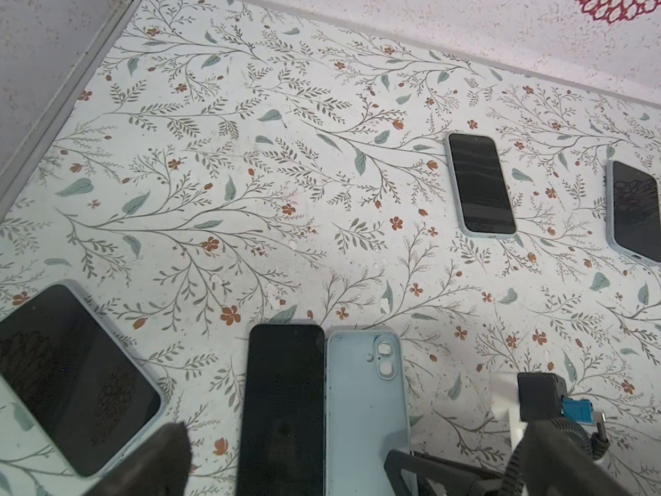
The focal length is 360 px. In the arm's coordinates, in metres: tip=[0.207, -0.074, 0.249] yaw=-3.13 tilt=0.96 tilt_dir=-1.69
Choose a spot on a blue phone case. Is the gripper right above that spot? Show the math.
Blue phone case: pixel (366, 408)
Spot straight below the gripper: (301, 442)
Offset right in the picture ≈ 0.058 m
Offset up in the picture ≈ 0.025 m
Picture right, in the arm's axes = (cos(yaw), sin(yaw)) = (cos(-3.13), sin(-3.13)) = (-1.000, -0.012)
Picture up, in the arm's axes = (-sin(yaw), cos(yaw)) = (0.012, -1.000)
Move = offset right × picture right + offset up × picture up = 0.058 × (-1.000, -0.012) + 0.025 × (0.012, -1.000) = (-0.058, -0.026) m
New position = tip + move = (0.207, -0.074) + (-0.058, -0.026) = (0.149, -0.100) m
Distance to move = √((-0.058)² + (-0.026)²) = 0.064 m
Lined up (within 0.02 m)? 0.064 ≥ 0.02, so no
